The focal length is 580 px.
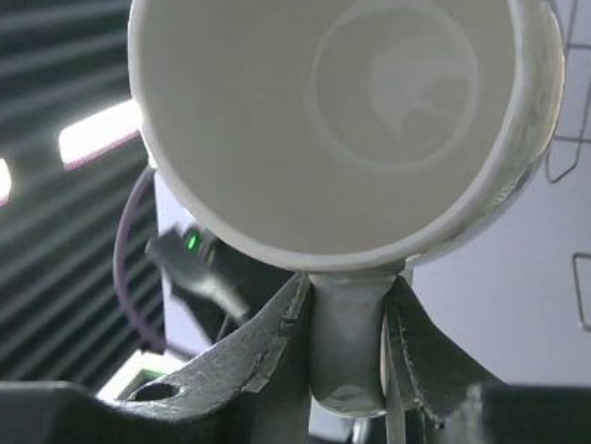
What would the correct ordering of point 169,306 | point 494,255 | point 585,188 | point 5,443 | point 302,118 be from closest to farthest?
point 5,443 < point 302,118 < point 585,188 < point 494,255 < point 169,306

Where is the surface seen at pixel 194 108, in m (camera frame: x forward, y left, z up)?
(0.134, 0.022, 0.026)

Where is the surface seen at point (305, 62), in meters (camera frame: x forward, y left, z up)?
(0.151, -0.003, 0.042)

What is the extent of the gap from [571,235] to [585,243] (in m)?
0.024

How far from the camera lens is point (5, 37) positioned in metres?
2.317

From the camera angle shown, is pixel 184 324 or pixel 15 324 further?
pixel 15 324

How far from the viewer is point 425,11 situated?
137 mm

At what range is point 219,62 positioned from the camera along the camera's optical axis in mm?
138

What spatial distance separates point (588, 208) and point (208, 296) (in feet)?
2.135

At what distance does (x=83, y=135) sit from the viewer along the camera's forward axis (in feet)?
8.876

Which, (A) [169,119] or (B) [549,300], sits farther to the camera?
(B) [549,300]

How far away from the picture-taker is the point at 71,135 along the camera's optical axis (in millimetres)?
2641

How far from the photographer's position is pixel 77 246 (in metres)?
2.962

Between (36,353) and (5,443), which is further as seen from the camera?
(36,353)

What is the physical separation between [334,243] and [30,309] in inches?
112.33

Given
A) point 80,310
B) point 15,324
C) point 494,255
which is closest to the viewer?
point 494,255

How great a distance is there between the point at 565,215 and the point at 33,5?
2.305m

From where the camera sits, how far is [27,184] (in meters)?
2.573

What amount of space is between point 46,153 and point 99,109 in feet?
1.295

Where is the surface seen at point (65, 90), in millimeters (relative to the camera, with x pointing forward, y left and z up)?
(2689, 1009, 584)

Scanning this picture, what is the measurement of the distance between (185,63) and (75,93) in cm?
284.6

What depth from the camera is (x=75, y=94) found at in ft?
9.038

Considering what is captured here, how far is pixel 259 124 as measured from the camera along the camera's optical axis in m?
0.146
